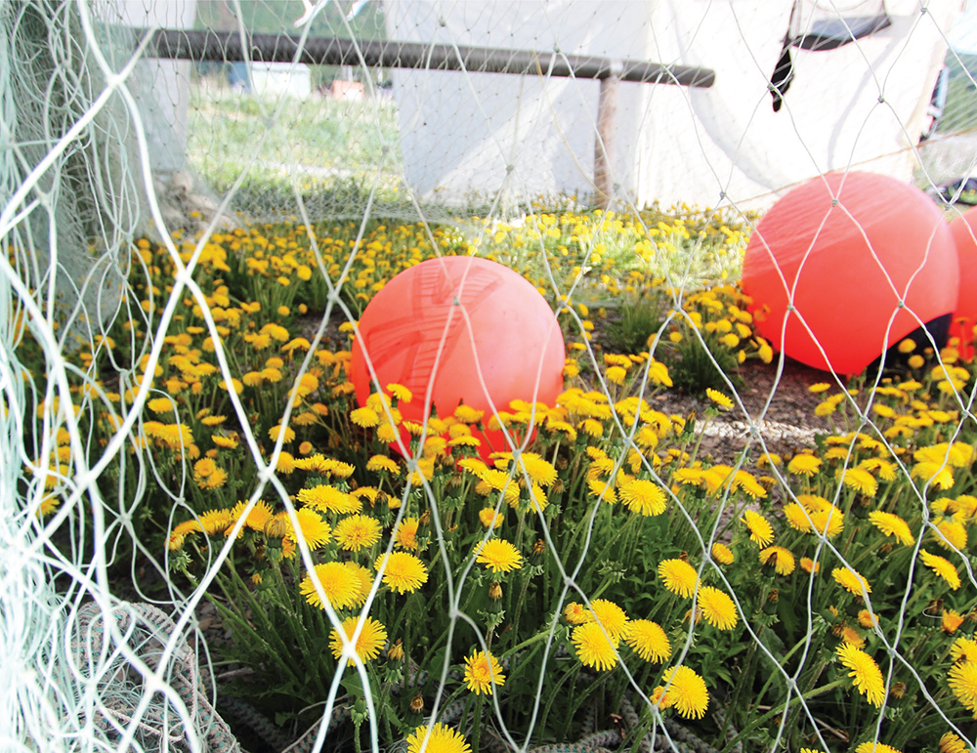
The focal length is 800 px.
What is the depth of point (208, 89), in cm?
131.9
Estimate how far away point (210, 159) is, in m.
1.505
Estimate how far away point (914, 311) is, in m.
1.056
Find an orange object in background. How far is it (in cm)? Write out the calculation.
Location: (850, 270)
Opposite edges: (750, 309), (948, 229)
Span in the image = √((948 − 750)² + (309 − 229)²) = 214 px
Real span ≈ 28.4 cm
Distance = focal length × real span / span in the image = 800 × 28.4 / 214 = 106.2 cm
